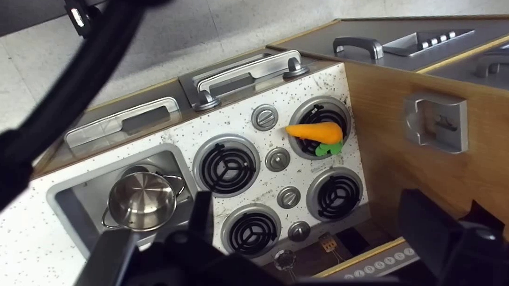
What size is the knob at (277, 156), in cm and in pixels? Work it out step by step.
Actual size ≈ 5.0 cm
Opposite edges: (277, 147), (277, 171)
Size in the image = 171 - 147 = 24 px
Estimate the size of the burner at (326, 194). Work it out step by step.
Actual size ≈ 12.2 cm
Opposite edges: (307, 194), (362, 194)
Size in the image = 362 - 307 = 55 px
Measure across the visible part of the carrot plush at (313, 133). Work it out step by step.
Actual size ≈ 10.3 cm
Opposite edges: (288, 133), (342, 133)
Size in the image = 342 - 288 = 54 px
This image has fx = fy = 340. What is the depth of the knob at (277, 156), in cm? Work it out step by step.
Depth = focal length · actual size / size in the image = 340 · 5.0 / 24 = 70.8 cm
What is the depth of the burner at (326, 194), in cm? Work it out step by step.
Depth = focal length · actual size / size in the image = 340 · 12.2 / 55 = 75.4 cm
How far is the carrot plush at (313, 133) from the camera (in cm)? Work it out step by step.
Depth = focal length · actual size / size in the image = 340 · 10.3 / 54 = 64.9 cm
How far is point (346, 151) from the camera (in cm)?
72.7
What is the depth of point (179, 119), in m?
0.660
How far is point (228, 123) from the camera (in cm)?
65.0
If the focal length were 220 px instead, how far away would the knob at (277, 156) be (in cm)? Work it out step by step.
Depth = focal length · actual size / size in the image = 220 · 5.0 / 24 = 45.8 cm
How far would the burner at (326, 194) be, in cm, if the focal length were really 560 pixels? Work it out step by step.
Depth = focal length · actual size / size in the image = 560 · 12.2 / 55 = 124.2 cm
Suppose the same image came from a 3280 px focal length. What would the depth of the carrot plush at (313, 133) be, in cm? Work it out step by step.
Depth = focal length · actual size / size in the image = 3280 · 10.3 / 54 = 625.6 cm
